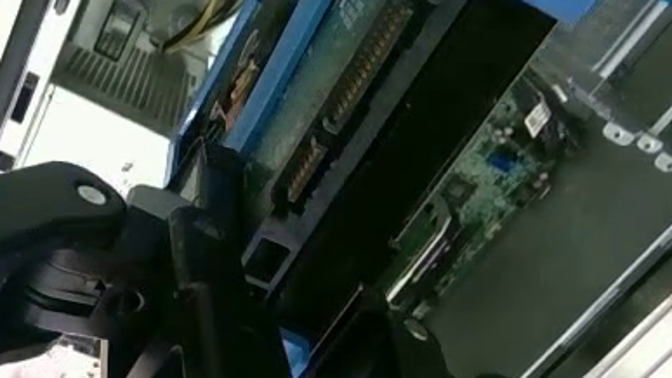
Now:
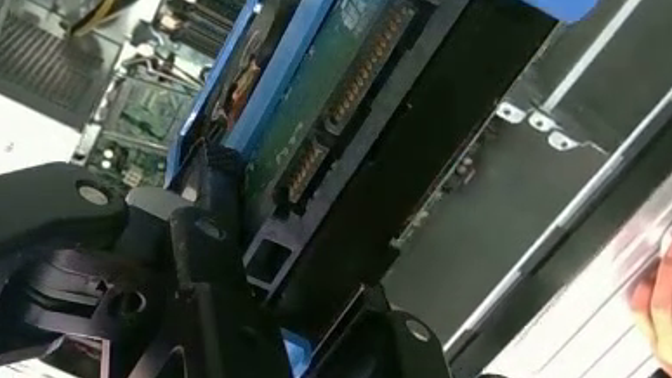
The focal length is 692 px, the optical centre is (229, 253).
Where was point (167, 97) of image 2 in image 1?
hidden
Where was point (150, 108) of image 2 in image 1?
hidden
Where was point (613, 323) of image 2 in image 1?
out of view
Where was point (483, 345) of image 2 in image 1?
[577, 361]
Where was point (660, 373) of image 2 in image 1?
out of view
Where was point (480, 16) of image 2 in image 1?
on the gripper
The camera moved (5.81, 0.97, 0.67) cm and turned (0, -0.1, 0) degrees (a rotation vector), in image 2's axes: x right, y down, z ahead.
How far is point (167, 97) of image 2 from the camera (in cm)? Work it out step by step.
Same point in image 1: hidden, so can't triangulate
Estimated depth ~ 47.0 cm
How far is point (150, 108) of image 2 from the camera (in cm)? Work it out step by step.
Same point in image 1: hidden, so can't triangulate
Estimated depth ~ 47.5 cm
